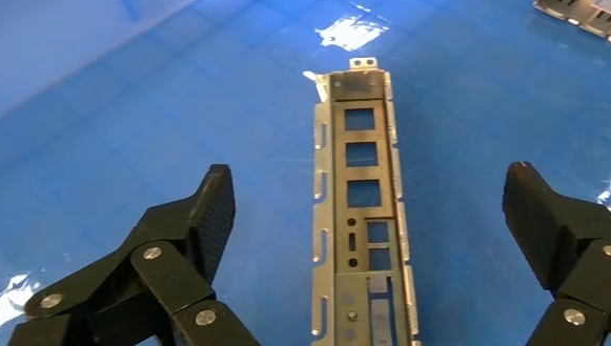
Q1. Compared with the spot at pixel (456, 194), is the spot at pixel (546, 222) farther from the camera?
a: Yes
b: No
A1. b: No

Q2. How far away does the spot at pixel (245, 56) sit from the point where this was shot?
a: 25.6 cm
b: 38.0 cm
A2. a: 25.6 cm

Q3. How distant is the spot at pixel (548, 327) from the spot at pixel (245, 56)?
a: 12.9 cm
b: 21.3 cm
A3. b: 21.3 cm

Q4. Out of the spot at pixel (209, 102) and the spot at pixel (548, 327), which one is the farther away?
a: the spot at pixel (209, 102)
b: the spot at pixel (548, 327)
A4. a: the spot at pixel (209, 102)

Q5. Please tell me the depth of the spot at pixel (229, 257) as seen from the camera.
a: 37.5 cm
b: 19.5 cm
A5. b: 19.5 cm

Q6. I'd like the distance from the camera to the spot at pixel (606, 147).
a: 20.3 cm
b: 2.1 cm
c: 4.4 cm
d: 9.5 cm
A6. a: 20.3 cm

Q7. If you stretched a string from the spot at pixel (229, 257) straight to the spot at pixel (546, 222), how long would it be?
a: 12.4 cm
b: 24.2 cm
A7. a: 12.4 cm

